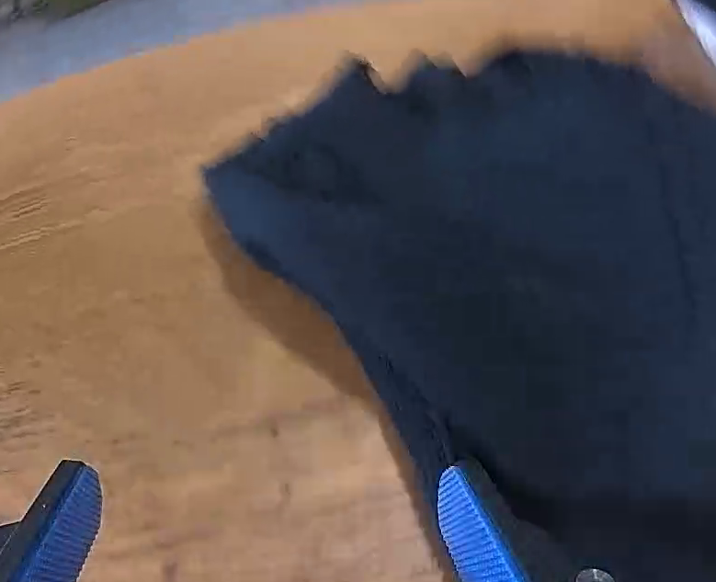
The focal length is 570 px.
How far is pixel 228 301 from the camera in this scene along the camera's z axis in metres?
0.242

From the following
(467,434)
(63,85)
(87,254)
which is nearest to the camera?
(467,434)

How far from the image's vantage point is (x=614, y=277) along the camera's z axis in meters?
0.236

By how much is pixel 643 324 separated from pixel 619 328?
13 millimetres

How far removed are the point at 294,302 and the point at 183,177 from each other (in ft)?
0.367

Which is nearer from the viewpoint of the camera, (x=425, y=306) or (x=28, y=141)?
(x=425, y=306)

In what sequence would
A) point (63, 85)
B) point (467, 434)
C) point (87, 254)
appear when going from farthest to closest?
point (63, 85), point (87, 254), point (467, 434)

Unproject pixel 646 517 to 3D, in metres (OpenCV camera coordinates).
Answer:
(0.105, 0.076, 0.170)

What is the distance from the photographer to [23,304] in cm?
24.8

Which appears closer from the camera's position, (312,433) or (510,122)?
(312,433)

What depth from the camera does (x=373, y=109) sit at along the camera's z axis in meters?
0.313

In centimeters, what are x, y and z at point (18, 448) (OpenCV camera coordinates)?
(-14.1, 6.6, 19.9)

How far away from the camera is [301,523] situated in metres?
0.182

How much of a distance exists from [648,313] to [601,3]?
0.378 meters

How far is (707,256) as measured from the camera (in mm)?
243

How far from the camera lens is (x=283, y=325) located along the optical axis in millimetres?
232

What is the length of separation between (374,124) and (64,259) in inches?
7.22

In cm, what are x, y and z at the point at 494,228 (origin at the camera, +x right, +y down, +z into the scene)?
(6.3, -2.9, 25.4)

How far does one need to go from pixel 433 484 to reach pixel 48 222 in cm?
24.7

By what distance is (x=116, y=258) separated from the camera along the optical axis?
26.2 centimetres

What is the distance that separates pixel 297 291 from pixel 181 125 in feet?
0.521

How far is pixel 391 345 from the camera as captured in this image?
0.212 meters

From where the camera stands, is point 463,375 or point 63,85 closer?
point 463,375
